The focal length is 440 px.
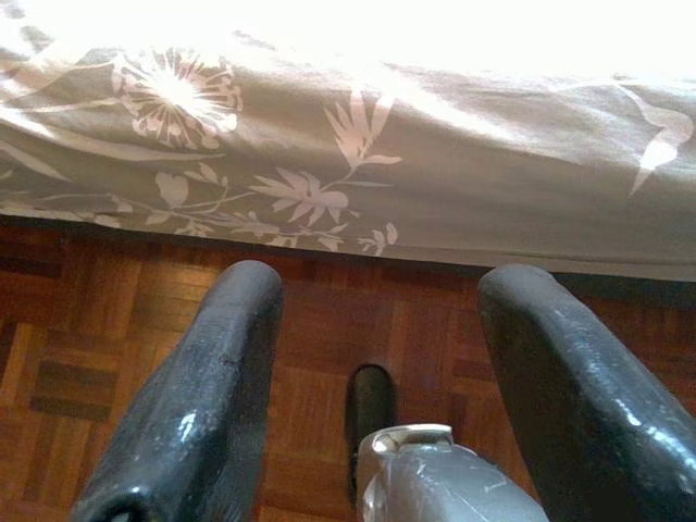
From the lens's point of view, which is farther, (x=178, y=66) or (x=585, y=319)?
(x=178, y=66)

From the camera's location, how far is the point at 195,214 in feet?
1.298

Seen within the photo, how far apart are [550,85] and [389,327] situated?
0.468 m

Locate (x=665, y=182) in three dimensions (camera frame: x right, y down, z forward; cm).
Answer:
(20.7, -5.2, 28.0)

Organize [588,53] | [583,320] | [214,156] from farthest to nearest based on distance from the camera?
[214,156] → [588,53] → [583,320]

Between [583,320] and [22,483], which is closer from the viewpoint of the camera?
[583,320]

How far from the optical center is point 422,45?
0.879 feet

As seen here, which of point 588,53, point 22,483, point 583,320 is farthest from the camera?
point 22,483

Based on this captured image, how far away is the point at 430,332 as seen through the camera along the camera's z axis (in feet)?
2.216

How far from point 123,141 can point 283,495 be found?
55.4cm

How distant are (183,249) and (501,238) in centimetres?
51.9

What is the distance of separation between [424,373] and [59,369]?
56.8 centimetres

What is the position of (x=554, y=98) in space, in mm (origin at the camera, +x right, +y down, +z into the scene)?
(128, -100, 266)

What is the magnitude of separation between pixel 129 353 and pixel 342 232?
0.467 meters

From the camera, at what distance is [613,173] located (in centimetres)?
28.0

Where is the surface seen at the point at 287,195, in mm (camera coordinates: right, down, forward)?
(-47, -53, 349)

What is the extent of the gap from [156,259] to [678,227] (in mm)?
671

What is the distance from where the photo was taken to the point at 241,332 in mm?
70

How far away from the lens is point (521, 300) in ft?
0.272

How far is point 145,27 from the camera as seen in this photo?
283 millimetres

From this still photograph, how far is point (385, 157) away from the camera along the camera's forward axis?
0.293m

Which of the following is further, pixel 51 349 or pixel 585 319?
pixel 51 349

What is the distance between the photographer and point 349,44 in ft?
0.890
